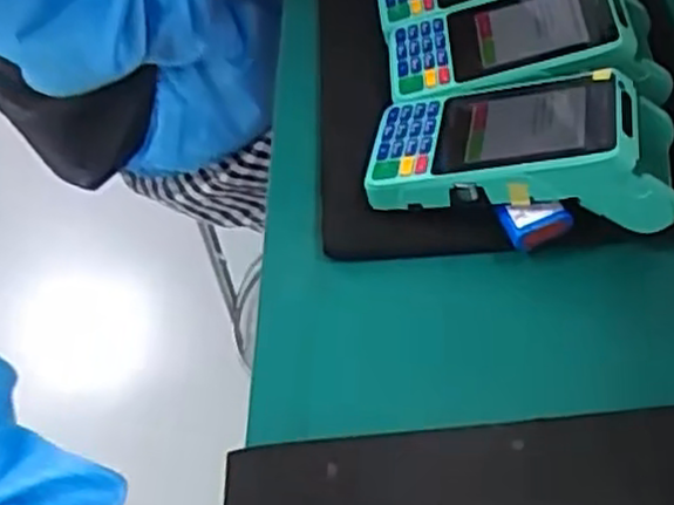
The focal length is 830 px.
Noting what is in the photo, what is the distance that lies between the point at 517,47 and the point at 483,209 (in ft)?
0.50

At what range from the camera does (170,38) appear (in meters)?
0.61

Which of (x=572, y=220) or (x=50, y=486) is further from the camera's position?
(x=572, y=220)

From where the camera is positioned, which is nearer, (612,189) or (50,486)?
(50,486)

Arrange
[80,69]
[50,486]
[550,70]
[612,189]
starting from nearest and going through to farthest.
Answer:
[50,486], [612,189], [550,70], [80,69]

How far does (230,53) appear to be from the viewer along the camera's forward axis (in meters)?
0.71

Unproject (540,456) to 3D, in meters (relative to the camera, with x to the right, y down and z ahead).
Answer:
(0.096, 0.096, 0.375)

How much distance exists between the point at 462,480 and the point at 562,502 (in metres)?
0.05

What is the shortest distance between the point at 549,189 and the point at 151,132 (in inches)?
16.49

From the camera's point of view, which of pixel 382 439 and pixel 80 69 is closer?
pixel 382 439

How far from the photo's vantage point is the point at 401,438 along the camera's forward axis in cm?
38.6

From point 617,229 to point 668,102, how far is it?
0.303ft

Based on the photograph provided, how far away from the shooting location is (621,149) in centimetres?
39.5

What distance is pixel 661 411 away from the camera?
0.37 metres

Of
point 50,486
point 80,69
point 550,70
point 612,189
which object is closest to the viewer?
point 50,486

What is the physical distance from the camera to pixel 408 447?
0.39m

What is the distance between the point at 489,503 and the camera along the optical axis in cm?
37.4

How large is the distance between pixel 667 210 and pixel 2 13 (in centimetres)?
40.6

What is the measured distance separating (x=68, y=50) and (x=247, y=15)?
0.19 meters

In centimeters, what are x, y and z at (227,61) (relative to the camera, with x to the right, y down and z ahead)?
(-8.0, -15.4, 70.9)

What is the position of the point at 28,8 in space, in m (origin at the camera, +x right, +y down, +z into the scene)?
(-0.172, -0.143, 0.545)

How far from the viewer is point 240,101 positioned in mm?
728

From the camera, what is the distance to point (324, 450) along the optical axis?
38.9 cm
